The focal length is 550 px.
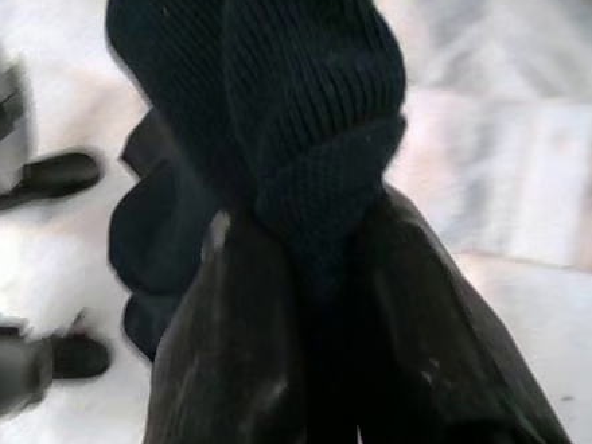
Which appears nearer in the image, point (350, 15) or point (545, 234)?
point (350, 15)

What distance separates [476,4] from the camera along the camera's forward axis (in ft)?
3.193

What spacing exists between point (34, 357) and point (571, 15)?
102.2cm

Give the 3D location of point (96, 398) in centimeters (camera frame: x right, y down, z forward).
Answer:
(-28.3, 25.1, 73.6)

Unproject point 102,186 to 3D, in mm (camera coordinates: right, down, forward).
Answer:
(-296, -55, 806)

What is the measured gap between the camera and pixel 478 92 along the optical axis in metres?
0.942

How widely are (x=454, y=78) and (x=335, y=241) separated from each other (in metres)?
0.946

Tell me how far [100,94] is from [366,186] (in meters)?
0.861

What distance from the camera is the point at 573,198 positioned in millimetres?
938

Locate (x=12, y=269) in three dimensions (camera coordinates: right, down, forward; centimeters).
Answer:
(-41.3, 6.9, 75.4)

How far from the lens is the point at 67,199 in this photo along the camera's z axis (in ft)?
2.599

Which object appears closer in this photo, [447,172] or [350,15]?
[350,15]

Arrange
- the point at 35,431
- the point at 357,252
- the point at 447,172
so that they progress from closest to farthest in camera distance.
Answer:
the point at 357,252 → the point at 35,431 → the point at 447,172

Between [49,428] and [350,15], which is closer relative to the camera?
[350,15]

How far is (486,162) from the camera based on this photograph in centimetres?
92.2

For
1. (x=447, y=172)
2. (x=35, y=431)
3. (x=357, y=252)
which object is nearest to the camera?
(x=357, y=252)

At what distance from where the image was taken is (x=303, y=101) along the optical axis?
65 mm

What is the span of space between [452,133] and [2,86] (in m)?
0.699

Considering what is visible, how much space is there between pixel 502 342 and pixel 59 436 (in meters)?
0.792

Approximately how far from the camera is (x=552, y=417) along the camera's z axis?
0.262 ft

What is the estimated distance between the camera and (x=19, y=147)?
0.544 m

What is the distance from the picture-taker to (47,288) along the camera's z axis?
0.756 meters

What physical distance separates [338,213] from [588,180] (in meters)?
1.012
